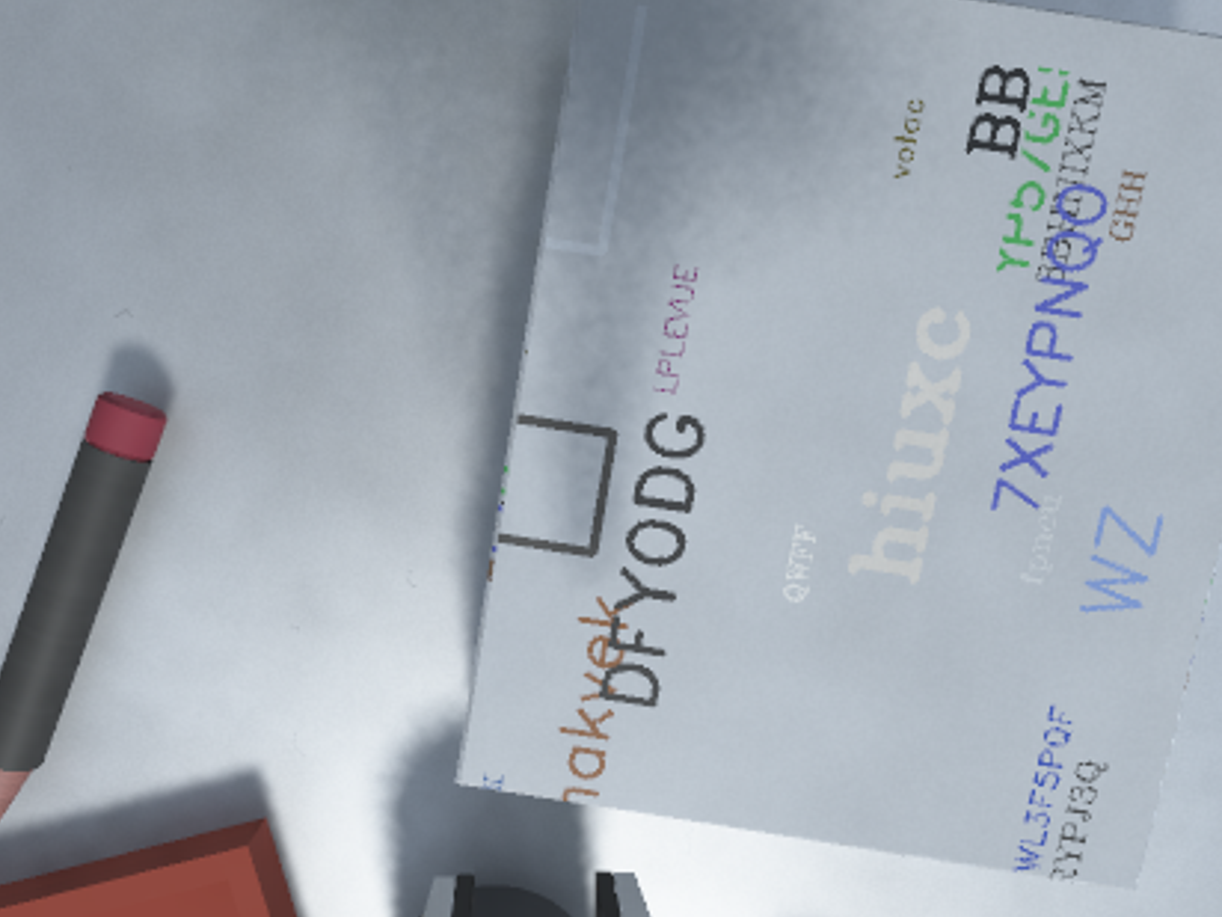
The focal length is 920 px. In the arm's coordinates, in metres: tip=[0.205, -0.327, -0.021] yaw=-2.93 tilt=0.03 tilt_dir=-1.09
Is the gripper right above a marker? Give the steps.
Marker: pixel (63, 600)
Going straight down, the gripper lands at: (533, 772)
Offset right in the image ≈ -0.092 m
Offset up in the image ≈ 0.026 m
Image right, in the arm's axes = (cos(yaw), sin(yaw)) = (cos(-2.93), sin(-2.93)) = (-0.978, -0.210)
Image up, in the arm's axes = (-sin(yaw), cos(yaw)) = (0.210, -0.978)
Move = offset right × image right + offset up × image up = -0.092 × (-0.978, -0.210) + 0.026 × (0.210, -0.978) = (0.095, -0.006) m
Goal = tip + move = (0.205, -0.327) + (0.095, -0.006) = (0.300, -0.333) m
Length of the move = √(0.095² + (-0.006)²) = 0.095 m
Lined up (within 0.02 m)? 0.095 ≥ 0.02, so no
